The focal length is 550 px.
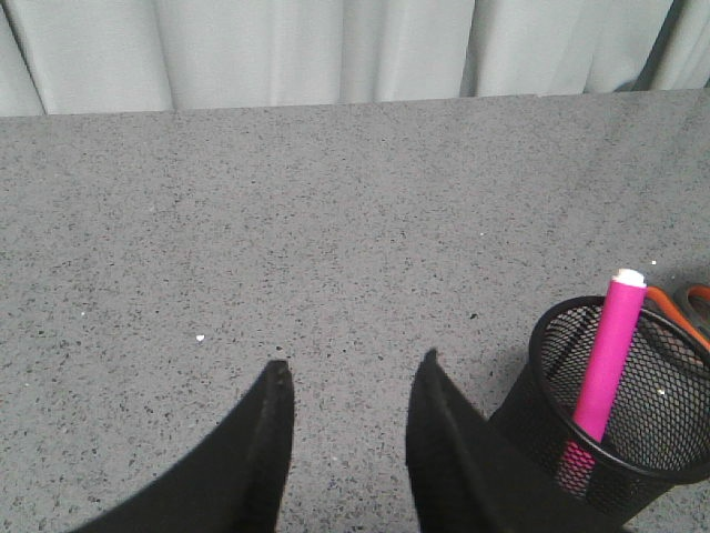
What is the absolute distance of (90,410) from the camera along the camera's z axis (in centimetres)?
29.5

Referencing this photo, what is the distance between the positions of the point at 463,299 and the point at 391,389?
0.091 m

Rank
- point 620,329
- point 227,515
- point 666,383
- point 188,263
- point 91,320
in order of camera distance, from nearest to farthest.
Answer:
point 227,515, point 620,329, point 666,383, point 91,320, point 188,263

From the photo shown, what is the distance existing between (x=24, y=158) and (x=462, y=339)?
1.164ft

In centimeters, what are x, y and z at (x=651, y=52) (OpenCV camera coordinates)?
(34.8, -22.5, 64.9)

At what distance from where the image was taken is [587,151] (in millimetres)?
534

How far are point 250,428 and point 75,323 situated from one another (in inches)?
11.46

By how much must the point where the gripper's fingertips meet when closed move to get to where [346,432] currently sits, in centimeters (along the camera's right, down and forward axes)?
(-0.5, 7.1, 18.7)

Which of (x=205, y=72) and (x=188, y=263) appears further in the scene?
(x=205, y=72)

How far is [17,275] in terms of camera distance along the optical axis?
35.0 centimetres

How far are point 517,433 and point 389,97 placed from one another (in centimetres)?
37.7

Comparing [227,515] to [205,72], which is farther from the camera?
[205,72]

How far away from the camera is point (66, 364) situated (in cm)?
31.2

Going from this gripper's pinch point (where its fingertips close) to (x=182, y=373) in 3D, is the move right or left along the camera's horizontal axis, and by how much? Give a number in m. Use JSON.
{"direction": "left", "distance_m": 0.099}

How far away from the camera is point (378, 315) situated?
14.29 inches

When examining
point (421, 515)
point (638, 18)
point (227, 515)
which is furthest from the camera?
point (638, 18)

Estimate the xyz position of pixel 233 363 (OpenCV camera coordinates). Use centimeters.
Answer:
(-7.2, 7.1, 32.5)

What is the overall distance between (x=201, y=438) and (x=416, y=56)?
0.395 m

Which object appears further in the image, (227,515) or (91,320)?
(91,320)

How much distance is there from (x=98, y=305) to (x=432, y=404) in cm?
30.3

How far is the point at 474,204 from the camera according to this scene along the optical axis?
0.456 meters

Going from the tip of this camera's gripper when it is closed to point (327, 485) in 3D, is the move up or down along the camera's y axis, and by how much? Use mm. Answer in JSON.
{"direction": "down", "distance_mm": 91}

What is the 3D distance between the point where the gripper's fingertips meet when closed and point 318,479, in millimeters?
191

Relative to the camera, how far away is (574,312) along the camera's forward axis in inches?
10.54

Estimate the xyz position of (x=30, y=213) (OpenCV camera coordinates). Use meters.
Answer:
(-0.228, -0.022, 0.388)

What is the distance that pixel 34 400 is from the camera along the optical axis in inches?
11.63

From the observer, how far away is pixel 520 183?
1.591 feet
